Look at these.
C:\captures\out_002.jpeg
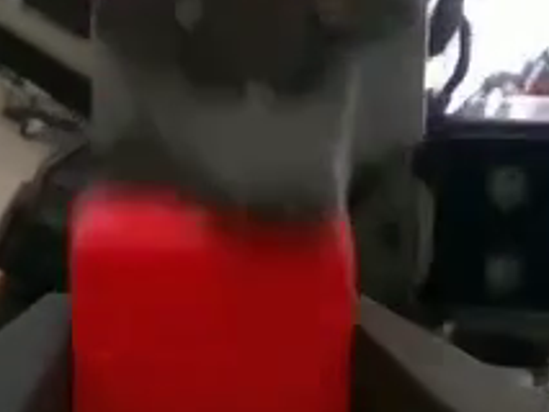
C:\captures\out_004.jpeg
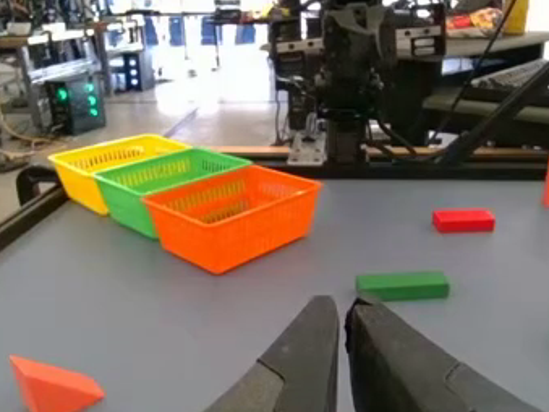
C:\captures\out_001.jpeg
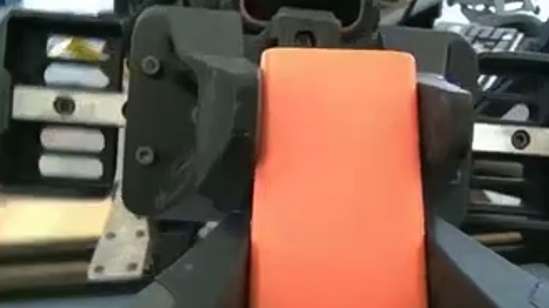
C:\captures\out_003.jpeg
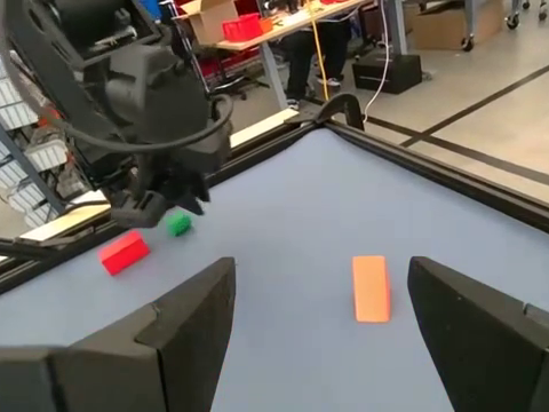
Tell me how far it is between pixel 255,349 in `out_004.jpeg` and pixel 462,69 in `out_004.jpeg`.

81.8 centimetres

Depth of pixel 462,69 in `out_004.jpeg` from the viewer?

100.3 centimetres

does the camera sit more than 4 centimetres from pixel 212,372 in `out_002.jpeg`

yes

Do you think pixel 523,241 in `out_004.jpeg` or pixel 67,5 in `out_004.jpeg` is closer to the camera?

pixel 523,241 in `out_004.jpeg`

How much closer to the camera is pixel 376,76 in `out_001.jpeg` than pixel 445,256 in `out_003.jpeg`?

25.7 centimetres

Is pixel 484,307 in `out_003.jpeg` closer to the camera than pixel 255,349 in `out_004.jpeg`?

yes

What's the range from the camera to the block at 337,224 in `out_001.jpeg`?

9.1 centimetres

